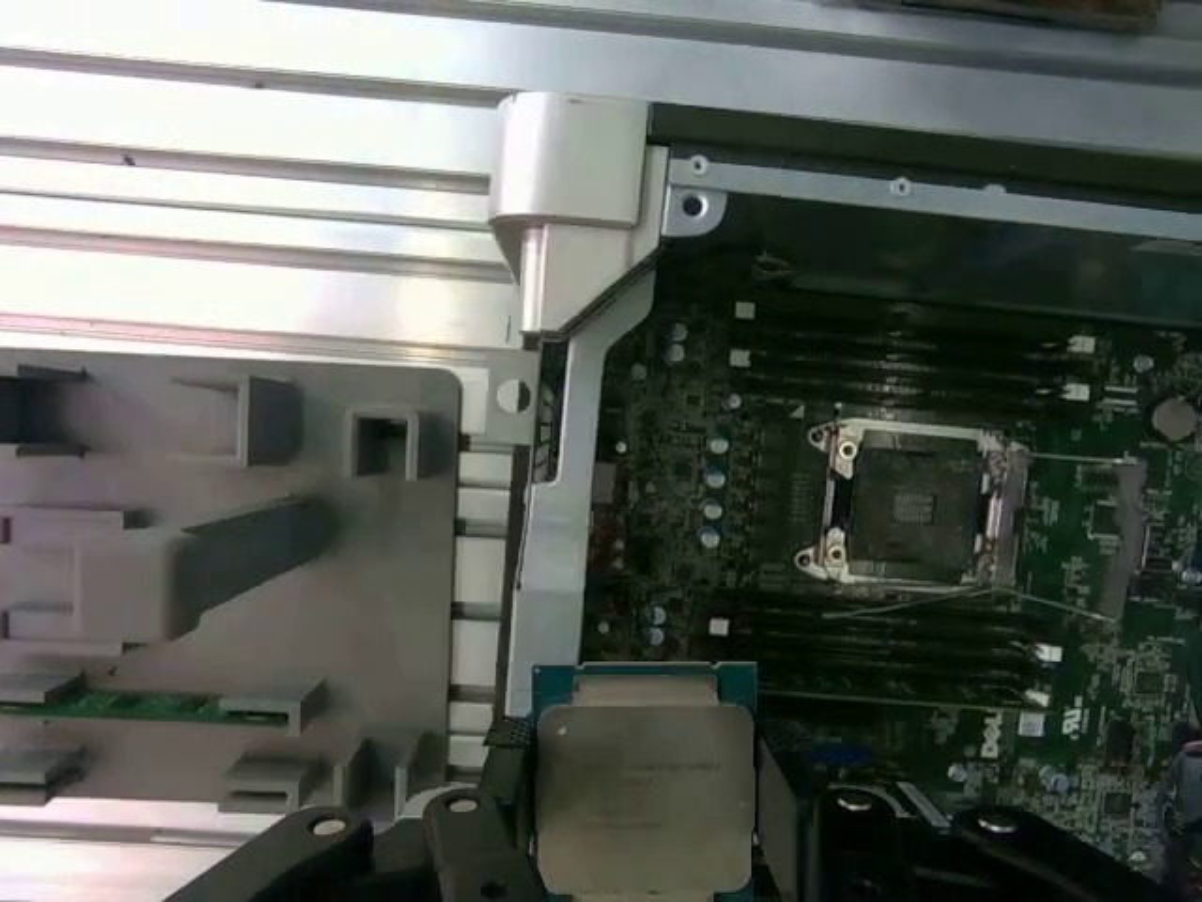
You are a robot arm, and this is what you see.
4 inches of clearance, enough for the cpu socket near (924, 497)? Answer: Yes
In this picture, how far from the camera is the cpu socket near (924, 497)? Report lengths in inches. Just the number. Answer: 13.2
